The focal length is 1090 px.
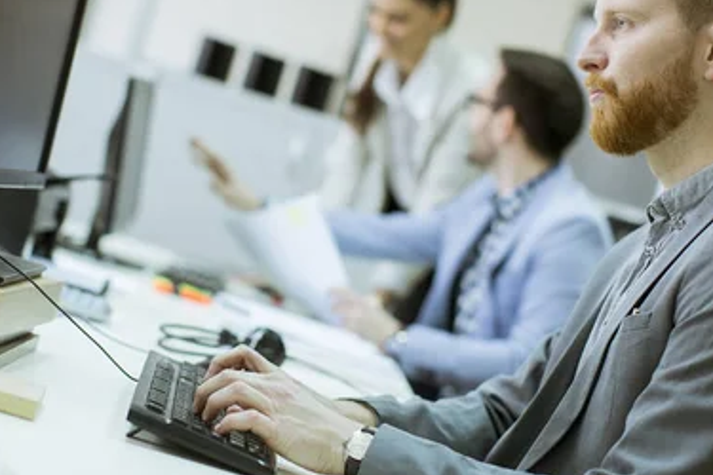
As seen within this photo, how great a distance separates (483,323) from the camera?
2.54 m

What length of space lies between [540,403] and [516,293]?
3.65ft

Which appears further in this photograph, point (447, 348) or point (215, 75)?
point (215, 75)

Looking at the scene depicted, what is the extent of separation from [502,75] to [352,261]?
2.87 feet

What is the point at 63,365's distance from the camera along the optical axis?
126cm

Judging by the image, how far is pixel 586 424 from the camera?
121 cm

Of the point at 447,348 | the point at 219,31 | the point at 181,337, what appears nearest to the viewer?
the point at 181,337

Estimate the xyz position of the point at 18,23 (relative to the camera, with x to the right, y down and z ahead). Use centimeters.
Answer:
(-38, -24, 121)

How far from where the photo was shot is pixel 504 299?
98.7 inches

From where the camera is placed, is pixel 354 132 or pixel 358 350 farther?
pixel 354 132

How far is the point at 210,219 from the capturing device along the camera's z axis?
10.7 feet

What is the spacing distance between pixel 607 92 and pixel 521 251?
1098 mm

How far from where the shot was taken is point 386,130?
333 centimetres

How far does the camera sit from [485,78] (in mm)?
3040

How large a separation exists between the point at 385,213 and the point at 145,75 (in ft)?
2.89

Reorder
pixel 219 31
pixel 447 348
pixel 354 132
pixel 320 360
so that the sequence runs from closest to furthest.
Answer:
1. pixel 320 360
2. pixel 447 348
3. pixel 354 132
4. pixel 219 31

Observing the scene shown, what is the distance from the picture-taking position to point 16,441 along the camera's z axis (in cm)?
88

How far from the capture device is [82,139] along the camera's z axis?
10.1 feet

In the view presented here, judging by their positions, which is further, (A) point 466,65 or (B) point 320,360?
(A) point 466,65

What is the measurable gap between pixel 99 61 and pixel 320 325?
3.52 feet

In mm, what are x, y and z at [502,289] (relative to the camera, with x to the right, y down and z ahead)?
(333, 119, 2509)

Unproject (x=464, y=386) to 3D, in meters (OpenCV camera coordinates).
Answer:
(0.23, 0.32, 2.35)

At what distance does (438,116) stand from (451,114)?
0.04m
